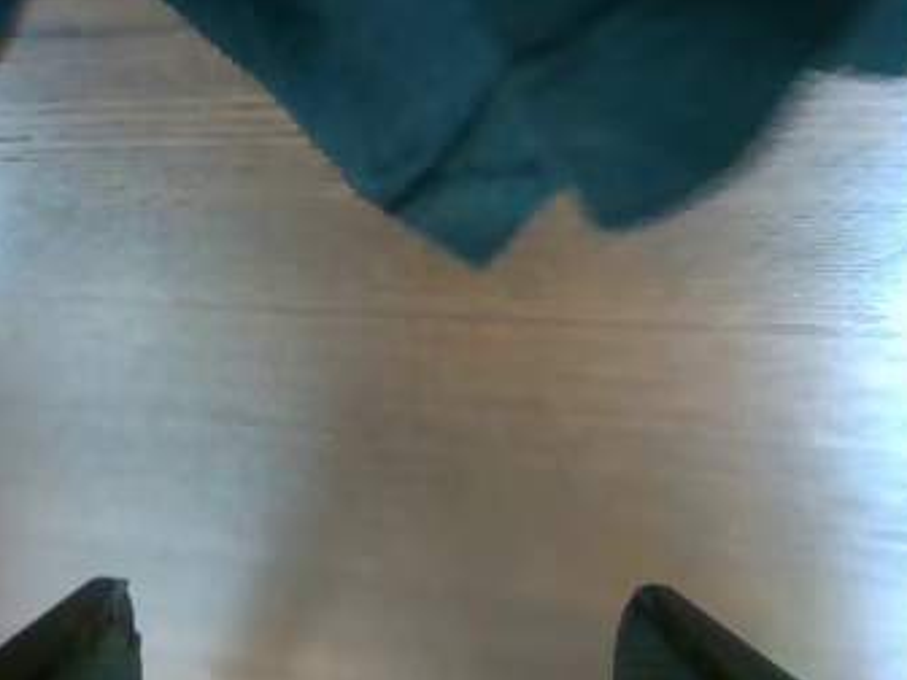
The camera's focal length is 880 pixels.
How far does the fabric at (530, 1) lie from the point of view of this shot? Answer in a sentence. From where the picture was taken, the fabric is about 14.6 centimetres away.
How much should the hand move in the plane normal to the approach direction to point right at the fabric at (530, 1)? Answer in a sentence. To center the fabric at (530, 1) on the tool axis, the gripper moves 2.5 centimetres to the right and 5.7 centimetres up.
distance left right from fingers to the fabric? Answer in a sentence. The lateral offset of the fabric from the gripper fingertips is 2.5 centimetres to the right.
